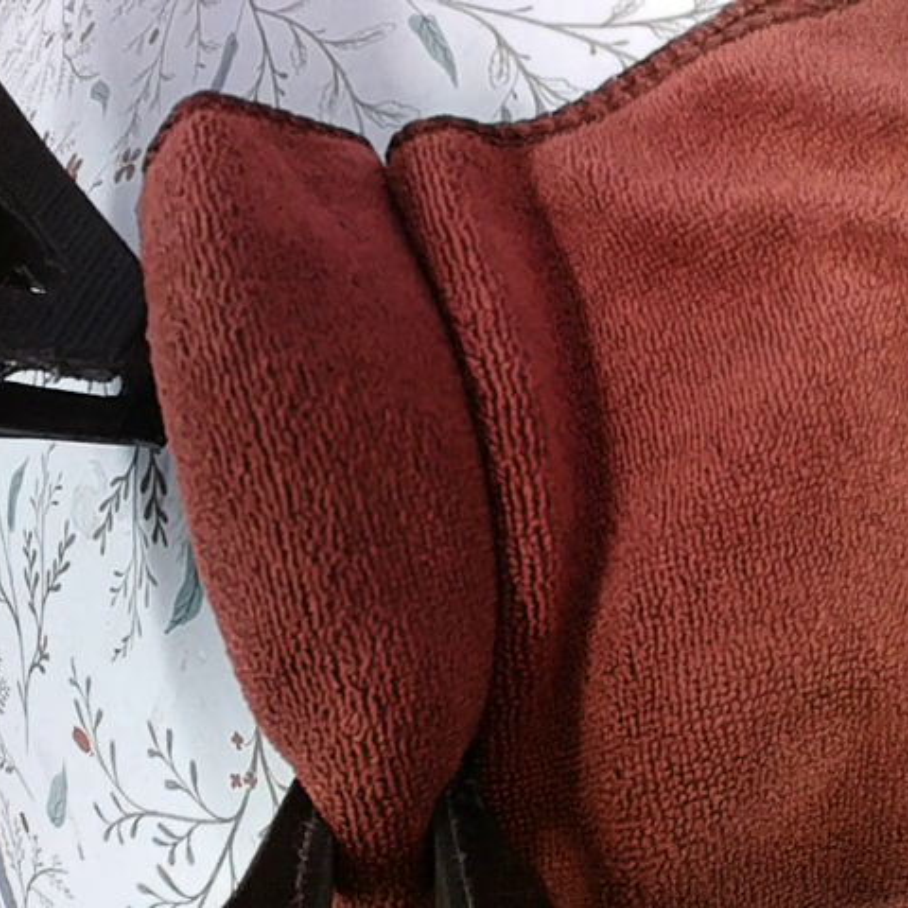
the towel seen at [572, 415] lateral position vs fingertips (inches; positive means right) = +1.1
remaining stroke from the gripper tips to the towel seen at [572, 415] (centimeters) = 2.6
